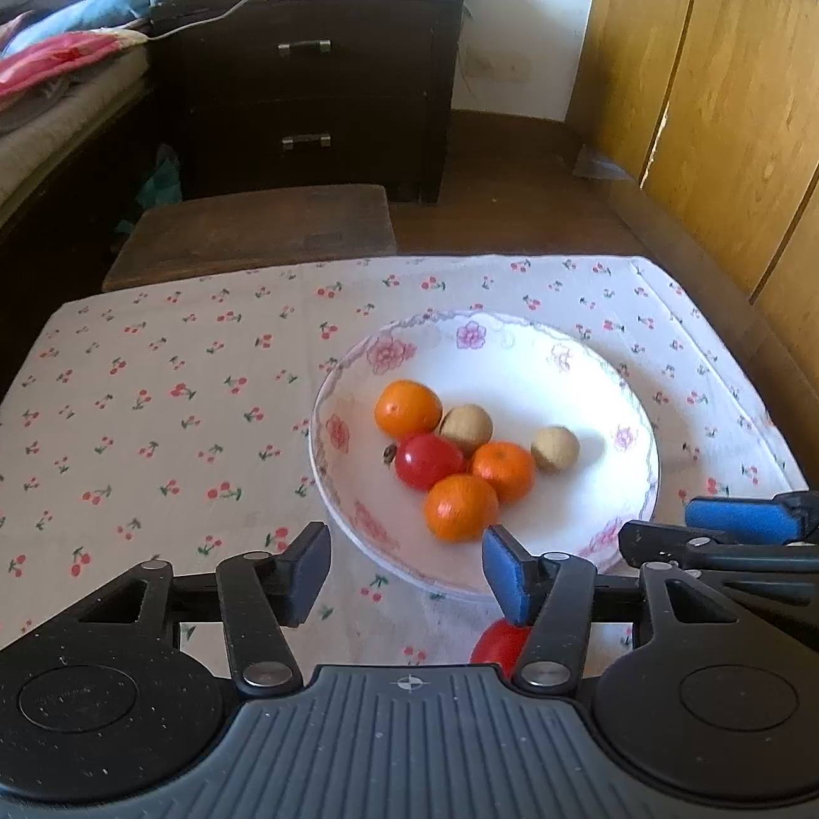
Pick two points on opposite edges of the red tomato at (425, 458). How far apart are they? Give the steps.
True size ≈ 3.2 cm
Edges: (397, 475), (452, 444)
Size in the image = sqrt((452 - 397)^2 + (475 - 444)^2) = 63 px
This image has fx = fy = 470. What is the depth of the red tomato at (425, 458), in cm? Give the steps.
Depth = focal length * true size / size in the image = 470 * 3.2 / 63 = 23.9 cm
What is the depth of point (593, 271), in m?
0.394
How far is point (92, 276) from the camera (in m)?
0.500
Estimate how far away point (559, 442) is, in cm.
24.3
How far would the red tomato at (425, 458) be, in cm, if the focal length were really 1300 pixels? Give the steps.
Depth = focal length * true size / size in the image = 1300 * 3.2 / 63 = 66.0 cm
